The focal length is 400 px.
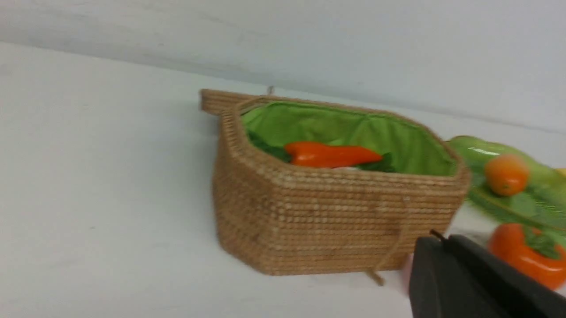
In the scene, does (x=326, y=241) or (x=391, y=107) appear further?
(x=391, y=107)

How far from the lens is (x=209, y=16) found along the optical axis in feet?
2.473

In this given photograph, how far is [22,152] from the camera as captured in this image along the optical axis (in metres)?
0.458

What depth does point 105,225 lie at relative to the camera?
0.398 m

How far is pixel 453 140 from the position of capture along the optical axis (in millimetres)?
728

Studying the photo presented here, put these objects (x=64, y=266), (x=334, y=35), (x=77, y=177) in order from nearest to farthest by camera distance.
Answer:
(x=64, y=266), (x=77, y=177), (x=334, y=35)

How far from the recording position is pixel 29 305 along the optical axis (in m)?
0.310

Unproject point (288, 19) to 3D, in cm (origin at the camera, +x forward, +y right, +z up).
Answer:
(77.9, 0.6, 28.2)

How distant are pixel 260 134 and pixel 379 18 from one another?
1.561ft

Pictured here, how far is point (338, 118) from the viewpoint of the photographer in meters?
0.510

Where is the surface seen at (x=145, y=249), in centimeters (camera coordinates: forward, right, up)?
(38.4, -13.4, -8.2)

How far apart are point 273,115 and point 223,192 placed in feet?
0.414

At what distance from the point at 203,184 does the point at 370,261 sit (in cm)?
21.7

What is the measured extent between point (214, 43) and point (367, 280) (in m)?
0.559

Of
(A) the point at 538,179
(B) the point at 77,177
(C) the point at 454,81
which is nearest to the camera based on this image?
(B) the point at 77,177

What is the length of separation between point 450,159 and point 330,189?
177mm

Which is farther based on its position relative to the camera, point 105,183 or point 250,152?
point 105,183

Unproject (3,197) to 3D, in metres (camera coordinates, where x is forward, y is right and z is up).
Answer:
(0.396, -0.279, -0.033)

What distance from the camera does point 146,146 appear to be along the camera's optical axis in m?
0.526

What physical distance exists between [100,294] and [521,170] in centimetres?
60.5

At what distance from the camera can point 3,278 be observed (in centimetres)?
32.4

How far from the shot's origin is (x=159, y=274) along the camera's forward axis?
0.364 m

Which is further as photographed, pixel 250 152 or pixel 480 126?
pixel 480 126
